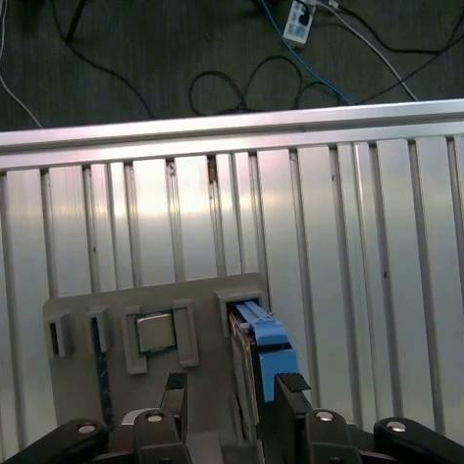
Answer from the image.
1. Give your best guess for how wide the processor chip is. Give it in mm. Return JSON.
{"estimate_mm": 32}
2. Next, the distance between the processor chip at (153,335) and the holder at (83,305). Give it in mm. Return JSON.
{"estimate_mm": 70}
